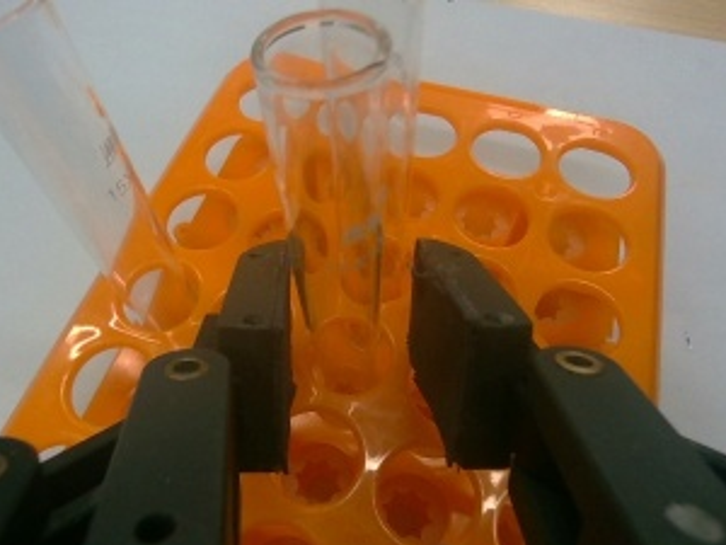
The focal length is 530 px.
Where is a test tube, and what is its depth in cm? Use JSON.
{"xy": [3, 37], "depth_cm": 6.4}
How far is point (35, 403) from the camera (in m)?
0.11
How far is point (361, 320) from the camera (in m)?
0.09
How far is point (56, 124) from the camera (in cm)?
7.6
